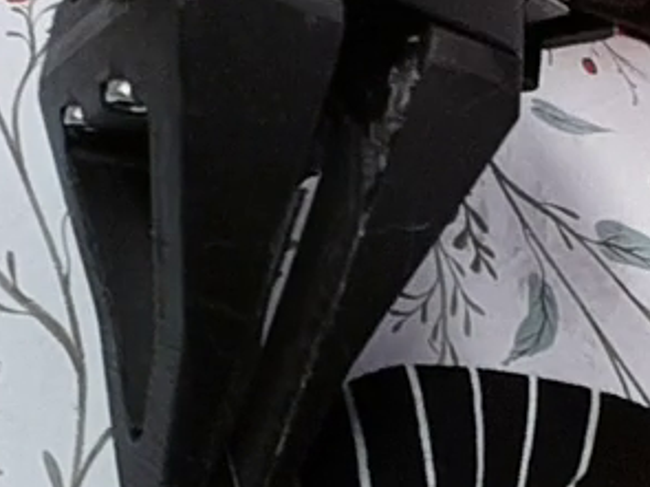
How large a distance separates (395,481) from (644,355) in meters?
0.078

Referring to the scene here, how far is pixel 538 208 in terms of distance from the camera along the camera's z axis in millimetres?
186

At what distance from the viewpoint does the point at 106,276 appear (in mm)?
113

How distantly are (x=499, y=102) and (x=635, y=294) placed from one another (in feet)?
0.334

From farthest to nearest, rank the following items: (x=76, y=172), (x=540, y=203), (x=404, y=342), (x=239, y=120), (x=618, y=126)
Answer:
(x=618, y=126) → (x=540, y=203) → (x=404, y=342) → (x=76, y=172) → (x=239, y=120)

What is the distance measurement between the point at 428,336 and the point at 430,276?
15 mm

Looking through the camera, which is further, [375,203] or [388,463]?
[388,463]

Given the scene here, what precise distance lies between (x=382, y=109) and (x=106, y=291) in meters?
0.051

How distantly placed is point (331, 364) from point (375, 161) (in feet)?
0.090

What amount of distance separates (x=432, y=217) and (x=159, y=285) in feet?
0.120

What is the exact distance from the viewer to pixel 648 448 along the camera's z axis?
135 mm

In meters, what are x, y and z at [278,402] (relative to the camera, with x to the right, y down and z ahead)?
(-0.006, 0.022, 0.101)

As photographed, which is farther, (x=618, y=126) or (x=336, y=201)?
(x=618, y=126)

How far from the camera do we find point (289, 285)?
10.2 centimetres

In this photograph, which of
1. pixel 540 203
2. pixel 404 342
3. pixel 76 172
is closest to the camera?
pixel 76 172

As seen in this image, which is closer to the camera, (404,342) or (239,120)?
(239,120)

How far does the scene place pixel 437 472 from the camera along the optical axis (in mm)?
128

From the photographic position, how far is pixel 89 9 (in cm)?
10.0

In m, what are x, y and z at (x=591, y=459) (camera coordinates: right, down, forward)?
(0.052, 0.040, 0.134)

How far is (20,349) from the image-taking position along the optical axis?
135mm

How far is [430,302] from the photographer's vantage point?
161 mm

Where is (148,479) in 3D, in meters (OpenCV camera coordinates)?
(-0.025, 0.033, 0.099)

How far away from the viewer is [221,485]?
4.08 inches
